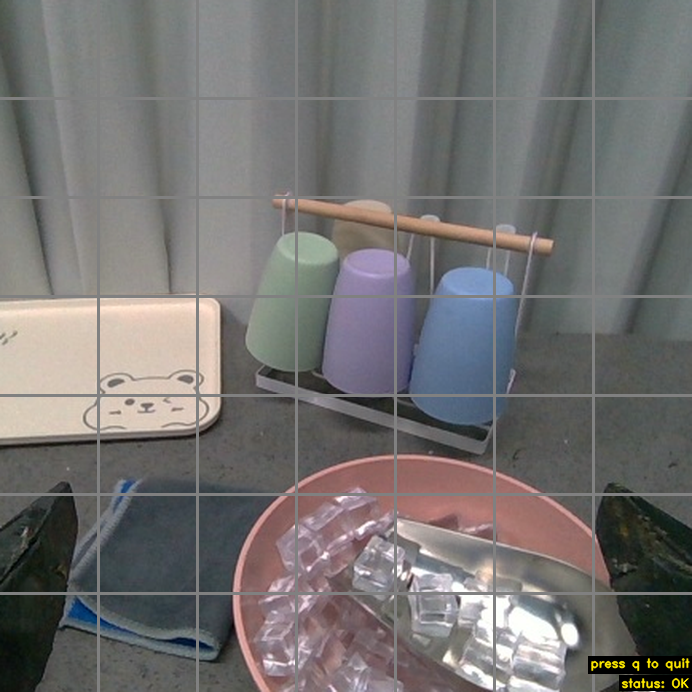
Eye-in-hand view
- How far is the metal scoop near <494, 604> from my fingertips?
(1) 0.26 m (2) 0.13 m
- (1)
